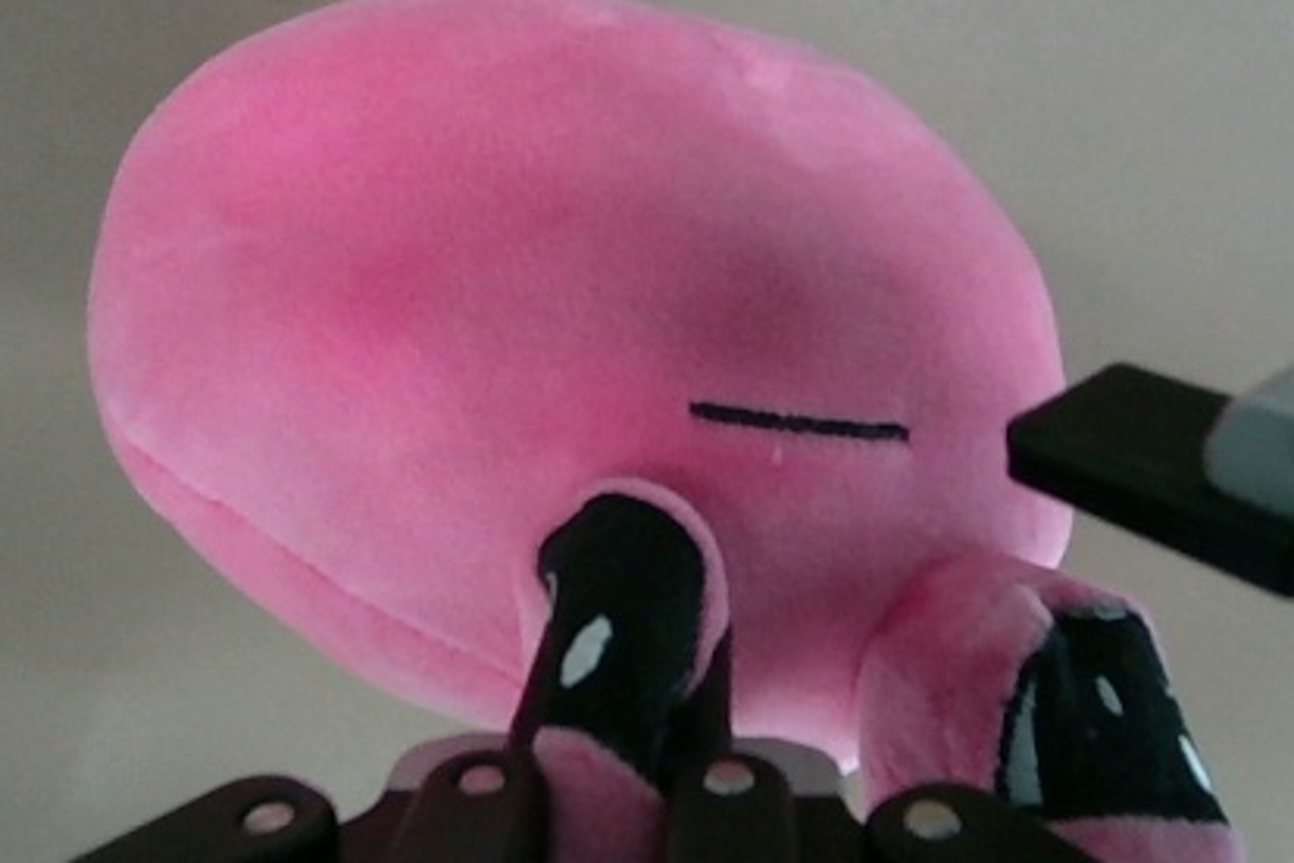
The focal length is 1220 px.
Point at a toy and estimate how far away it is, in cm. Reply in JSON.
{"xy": [557, 333], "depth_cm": 17.3}
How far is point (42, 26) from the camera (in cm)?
41.4
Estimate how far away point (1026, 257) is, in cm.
21.3
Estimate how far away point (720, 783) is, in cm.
11.7
